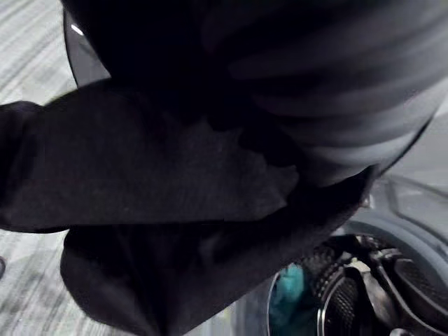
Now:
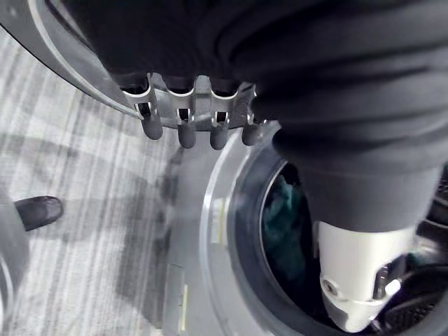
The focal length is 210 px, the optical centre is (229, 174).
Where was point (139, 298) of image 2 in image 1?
out of view
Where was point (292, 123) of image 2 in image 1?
on the gripper
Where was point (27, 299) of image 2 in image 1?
out of view
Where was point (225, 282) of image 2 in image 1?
out of view
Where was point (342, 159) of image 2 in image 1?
on the gripper
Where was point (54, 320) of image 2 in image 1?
out of view
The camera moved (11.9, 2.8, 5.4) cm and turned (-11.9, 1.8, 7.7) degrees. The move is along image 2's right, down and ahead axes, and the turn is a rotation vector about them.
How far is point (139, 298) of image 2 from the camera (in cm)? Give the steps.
In image 1: out of view, so can't triangulate
Estimated depth ≈ 52.3 cm
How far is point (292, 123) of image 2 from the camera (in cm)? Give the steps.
In image 1: it moves with the camera, so can't triangulate
Estimated depth ≈ 7.2 cm
